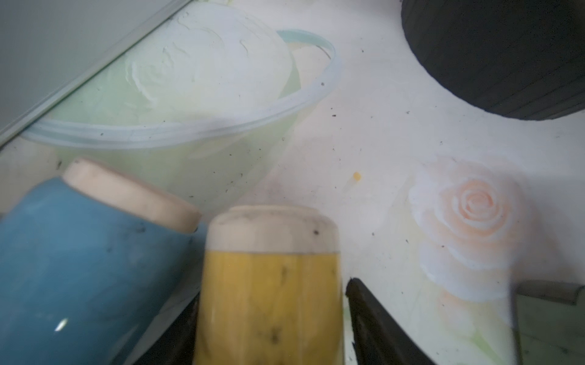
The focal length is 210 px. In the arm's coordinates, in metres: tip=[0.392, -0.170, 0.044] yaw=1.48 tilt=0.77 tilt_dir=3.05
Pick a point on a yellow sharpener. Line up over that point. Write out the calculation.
Yellow sharpener: at (272, 331)
Spot straight below the gripper: (286, 292)
Gap right in the image ≈ -0.003 m
Gap up in the image ≈ 0.001 m
Image right, in the arm's axes = (cos(yaw), sin(yaw)) = (cos(1.48), sin(1.48)) = (0.091, 0.996)
Image up, in the arm's axes = (-sin(yaw), cos(yaw)) = (-0.996, 0.091)
Move = gap right * image right + gap up * image up = -0.003 * (0.091, 0.996) + 0.001 * (-0.996, 0.091) = (-0.001, -0.003) m
New position = tip + move = (0.392, -0.170) + (-0.001, -0.003) = (0.391, -0.173) m
Distance to move = sqrt((-0.001)^2 + (-0.003)^2) = 0.003 m
Lined up before the move (within 0.02 m)? 0.003 < 0.02, so yes
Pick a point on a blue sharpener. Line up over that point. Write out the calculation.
Blue sharpener: at (78, 268)
Spot straight below the gripper: (286, 292)
Gap right in the image ≈ -0.056 m
Gap up in the image ≈ 0.014 m
Image right, in the arm's axes = (cos(yaw), sin(yaw)) = (cos(1.48), sin(1.48)) = (0.091, 0.996)
Image up, in the arm's axes = (-sin(yaw), cos(yaw)) = (-0.996, 0.091)
Move = gap right * image right + gap up * image up = -0.056 * (0.091, 0.996) + 0.014 * (-0.996, 0.091) = (-0.019, -0.055) m
New position = tip + move = (0.392, -0.170) + (-0.019, -0.055) = (0.373, -0.225) m
Distance to move = sqrt((-0.019)^2 + (-0.055)^2) = 0.058 m
Lined up before the move (within 0.02 m)? 0.058 >= 0.02, so no
